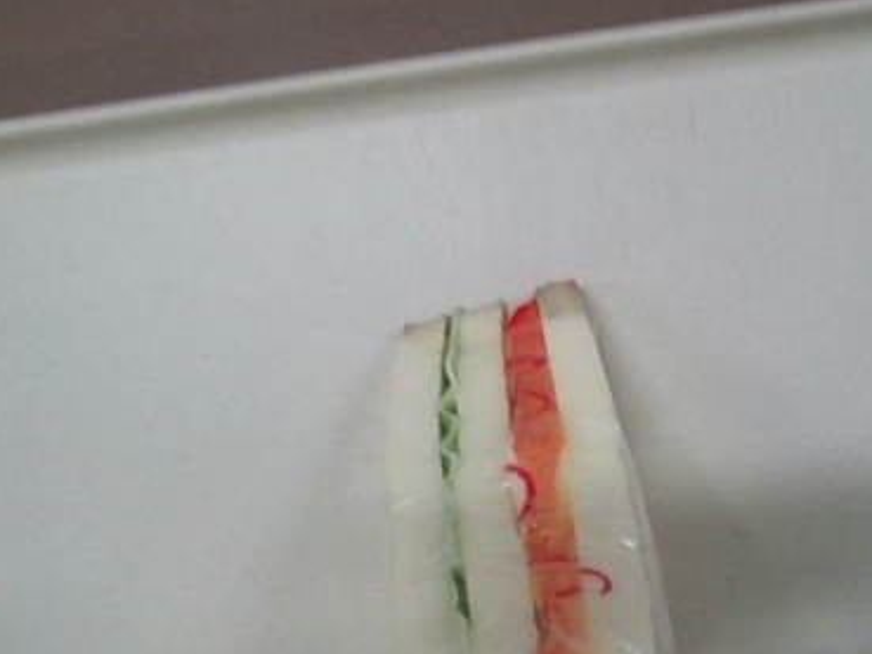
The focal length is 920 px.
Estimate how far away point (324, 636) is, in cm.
24.2
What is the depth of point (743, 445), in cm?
23.5
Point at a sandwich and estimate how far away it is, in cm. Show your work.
Pixel: (521, 619)
Edges: (403, 643), (670, 631)
Size in pixels = √((670 − 403)² + (643 − 631)²) = 267 px
Real size ≈ 5.0 cm
Depth = focal length × real size ÷ size in pixels = 920 × 5.0 ÷ 267 = 17.2 cm
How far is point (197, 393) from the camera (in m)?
0.237
